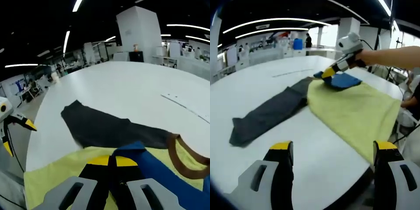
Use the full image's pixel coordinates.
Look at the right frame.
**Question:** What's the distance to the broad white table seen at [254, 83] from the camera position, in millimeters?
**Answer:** Roughly 439mm.

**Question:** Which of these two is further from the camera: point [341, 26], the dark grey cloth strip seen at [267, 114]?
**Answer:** That's point [341, 26].

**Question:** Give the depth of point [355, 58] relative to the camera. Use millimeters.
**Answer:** Maybe 253mm.

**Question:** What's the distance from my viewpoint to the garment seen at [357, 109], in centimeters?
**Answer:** Approximately 27.1cm.

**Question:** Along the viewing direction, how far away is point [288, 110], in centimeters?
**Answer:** Close to 26.3cm.

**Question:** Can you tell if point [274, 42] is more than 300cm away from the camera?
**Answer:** Yep

